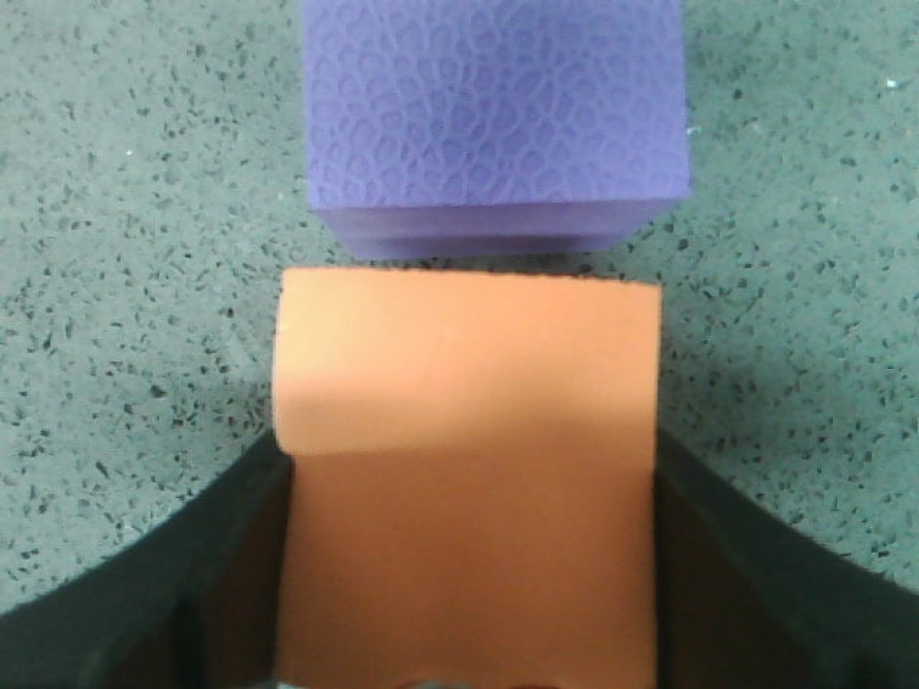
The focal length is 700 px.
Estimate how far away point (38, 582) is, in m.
0.166
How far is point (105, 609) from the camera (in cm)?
6.7
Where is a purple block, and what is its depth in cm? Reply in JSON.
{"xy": [477, 125], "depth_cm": 11.2}
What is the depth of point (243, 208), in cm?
17.1
